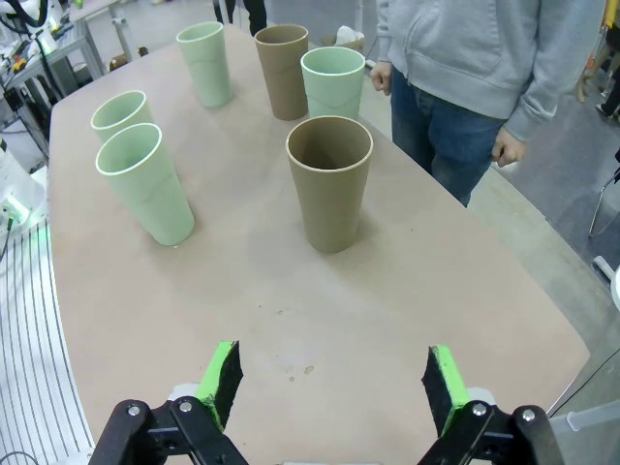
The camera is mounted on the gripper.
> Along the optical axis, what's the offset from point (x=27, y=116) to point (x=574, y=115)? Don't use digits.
Thirty-nine centimetres
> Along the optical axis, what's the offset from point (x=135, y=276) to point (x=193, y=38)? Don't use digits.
Thirteen centimetres
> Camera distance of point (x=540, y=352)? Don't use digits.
Thirty-five centimetres
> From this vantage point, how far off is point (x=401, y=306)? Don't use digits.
Forty centimetres
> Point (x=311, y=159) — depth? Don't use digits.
Forty centimetres
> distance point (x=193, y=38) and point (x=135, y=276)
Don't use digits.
Forty-seven centimetres
